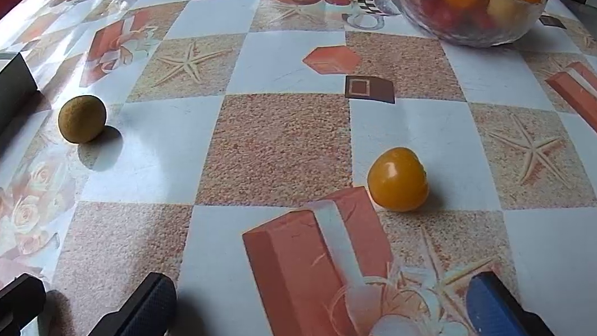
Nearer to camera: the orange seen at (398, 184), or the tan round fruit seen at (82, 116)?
orange
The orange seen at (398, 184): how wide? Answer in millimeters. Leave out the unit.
21
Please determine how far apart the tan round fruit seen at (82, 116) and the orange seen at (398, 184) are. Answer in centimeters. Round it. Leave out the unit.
15
